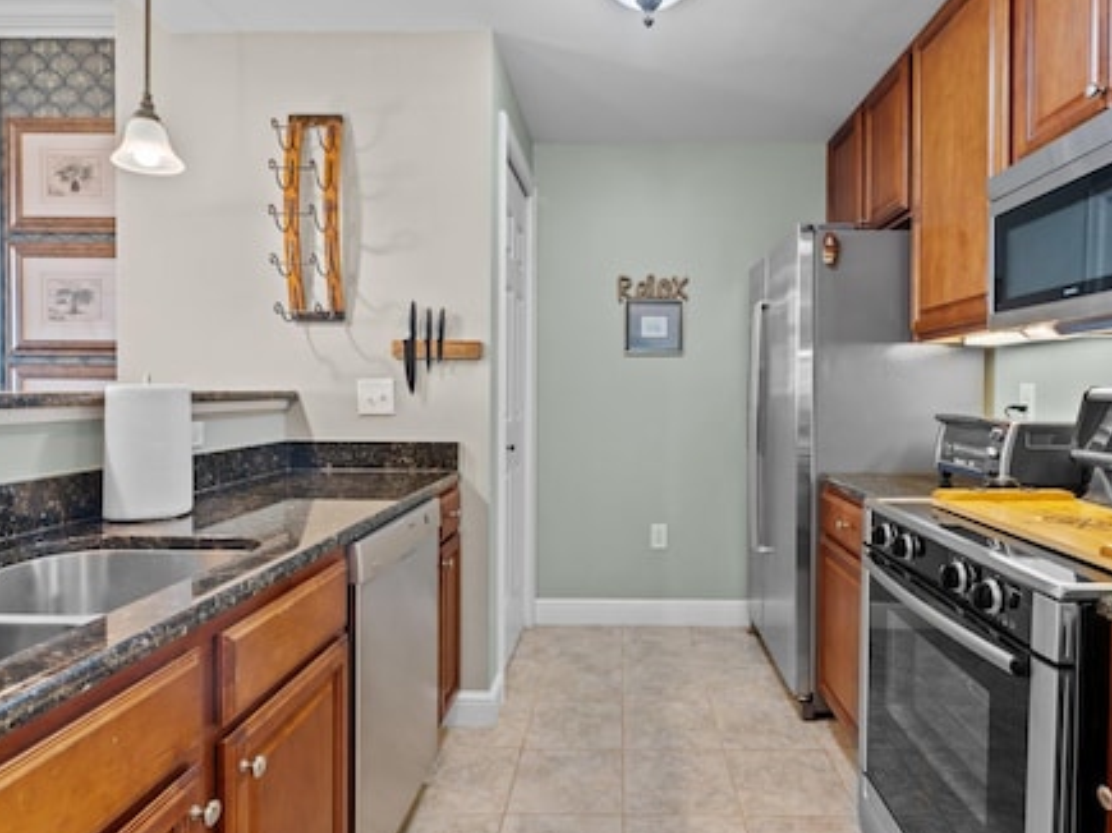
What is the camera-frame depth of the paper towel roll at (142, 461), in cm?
155.5
